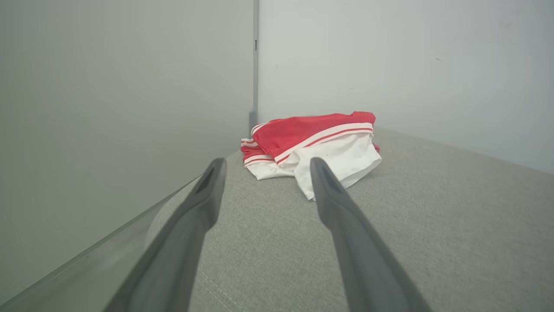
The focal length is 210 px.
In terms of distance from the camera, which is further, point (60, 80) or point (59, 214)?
point (59, 214)

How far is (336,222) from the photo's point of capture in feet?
0.242

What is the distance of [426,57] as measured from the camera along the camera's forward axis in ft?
1.822

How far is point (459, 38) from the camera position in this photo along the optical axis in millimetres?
501

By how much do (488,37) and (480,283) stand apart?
0.574m

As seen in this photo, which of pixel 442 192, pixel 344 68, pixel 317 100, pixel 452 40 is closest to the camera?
pixel 442 192

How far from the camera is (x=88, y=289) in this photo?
46.3cm

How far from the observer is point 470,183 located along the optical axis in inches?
12.44

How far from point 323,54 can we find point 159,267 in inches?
30.23

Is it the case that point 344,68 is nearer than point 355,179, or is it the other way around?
point 355,179

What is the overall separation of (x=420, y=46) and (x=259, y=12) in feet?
1.807

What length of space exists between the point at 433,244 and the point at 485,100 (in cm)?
51.7

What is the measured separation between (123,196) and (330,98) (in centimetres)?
70.9

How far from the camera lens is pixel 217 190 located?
8.8 cm

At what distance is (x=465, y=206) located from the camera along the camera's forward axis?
0.274 meters

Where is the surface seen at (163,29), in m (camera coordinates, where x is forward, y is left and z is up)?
(0.517, 0.278, 0.302)

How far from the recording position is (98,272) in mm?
498

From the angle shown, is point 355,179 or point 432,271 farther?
point 355,179

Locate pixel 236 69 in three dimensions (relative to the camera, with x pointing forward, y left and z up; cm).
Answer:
(77.7, 14.2, 29.6)

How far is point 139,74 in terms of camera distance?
0.504 meters

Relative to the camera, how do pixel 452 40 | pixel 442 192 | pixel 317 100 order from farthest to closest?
1. pixel 317 100
2. pixel 452 40
3. pixel 442 192

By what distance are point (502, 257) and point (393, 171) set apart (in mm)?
163

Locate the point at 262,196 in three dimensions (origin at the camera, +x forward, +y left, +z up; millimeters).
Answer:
(303, 18, -66)
